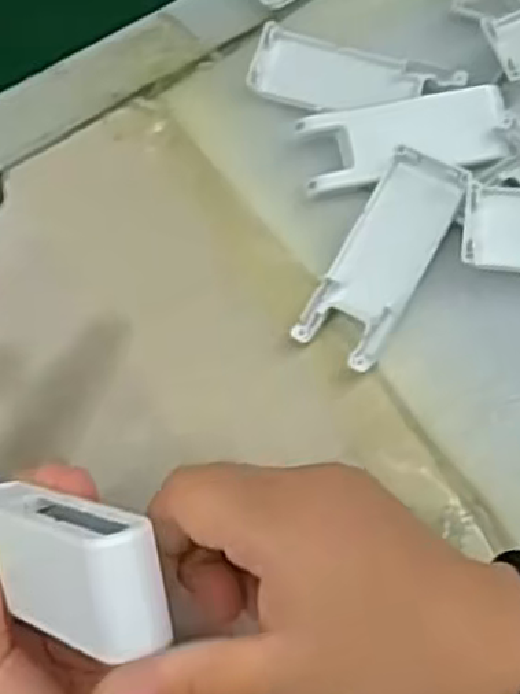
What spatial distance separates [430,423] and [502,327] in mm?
56

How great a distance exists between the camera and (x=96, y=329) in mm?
457

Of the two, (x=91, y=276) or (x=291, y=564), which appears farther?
(x=91, y=276)

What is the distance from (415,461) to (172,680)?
0.569 ft

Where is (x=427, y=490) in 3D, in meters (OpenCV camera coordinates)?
(0.073, 0.062, 0.419)

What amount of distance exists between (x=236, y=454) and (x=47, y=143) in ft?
0.62

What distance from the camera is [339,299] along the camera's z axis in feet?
1.45

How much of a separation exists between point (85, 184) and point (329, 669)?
279 mm

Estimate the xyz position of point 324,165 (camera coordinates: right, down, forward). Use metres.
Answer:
(0.031, -0.089, 0.469)

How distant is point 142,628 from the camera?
0.961ft

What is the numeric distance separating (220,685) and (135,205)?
0.26 meters

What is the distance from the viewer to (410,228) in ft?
1.46

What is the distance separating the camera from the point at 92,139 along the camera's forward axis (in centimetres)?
49.0

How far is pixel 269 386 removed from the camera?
0.44m

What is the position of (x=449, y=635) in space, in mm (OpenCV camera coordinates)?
(58, 88, 295)

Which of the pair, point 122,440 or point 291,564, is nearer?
point 291,564

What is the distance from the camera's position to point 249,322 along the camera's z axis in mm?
449

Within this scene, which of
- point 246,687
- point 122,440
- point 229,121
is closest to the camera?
point 246,687

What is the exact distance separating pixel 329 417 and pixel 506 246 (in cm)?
11.2

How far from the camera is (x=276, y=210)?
0.47 m

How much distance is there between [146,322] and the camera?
1.489 ft

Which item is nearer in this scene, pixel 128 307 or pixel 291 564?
pixel 291 564

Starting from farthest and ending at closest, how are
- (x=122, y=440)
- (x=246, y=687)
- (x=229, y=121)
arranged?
(x=229, y=121) → (x=122, y=440) → (x=246, y=687)
